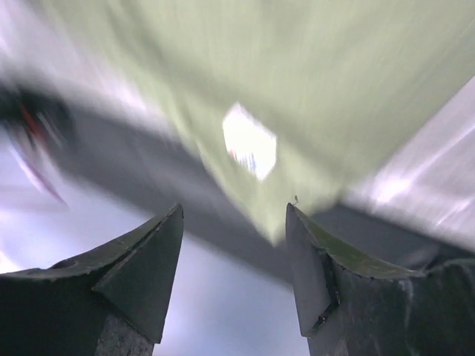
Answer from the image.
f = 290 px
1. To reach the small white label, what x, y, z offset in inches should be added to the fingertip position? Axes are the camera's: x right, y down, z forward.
(0.5, -1.8, 3.8)
